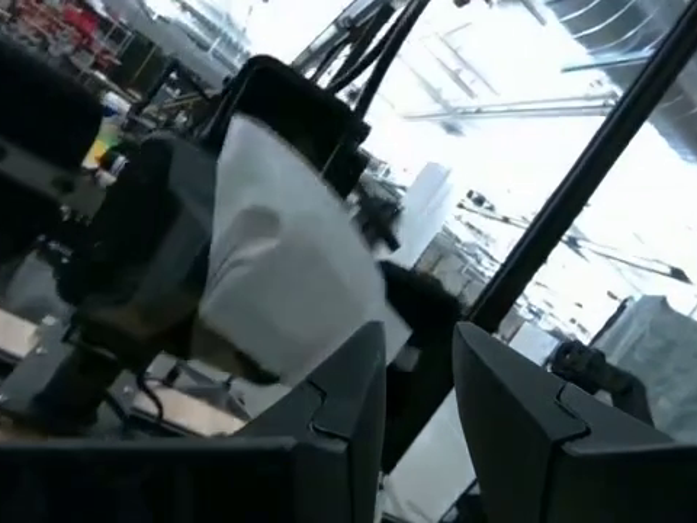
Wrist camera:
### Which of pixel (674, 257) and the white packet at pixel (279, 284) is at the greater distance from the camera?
pixel (674, 257)

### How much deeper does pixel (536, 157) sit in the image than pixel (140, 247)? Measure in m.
3.78

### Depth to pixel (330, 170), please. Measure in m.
0.20

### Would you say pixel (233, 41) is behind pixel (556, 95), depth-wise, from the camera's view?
Yes.

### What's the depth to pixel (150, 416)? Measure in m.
0.57

